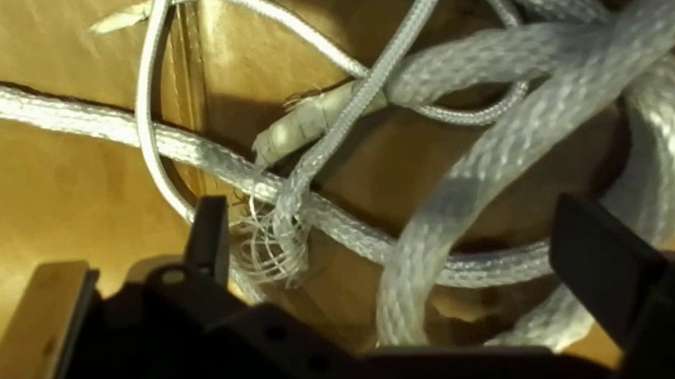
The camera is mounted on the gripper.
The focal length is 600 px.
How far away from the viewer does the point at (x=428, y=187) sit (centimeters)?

Around 24.7 cm

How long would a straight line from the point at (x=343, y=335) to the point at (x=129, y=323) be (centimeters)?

Around 17.1 cm

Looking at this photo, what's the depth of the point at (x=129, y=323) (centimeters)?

Around 10.8 cm

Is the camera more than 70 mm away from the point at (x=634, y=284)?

Yes

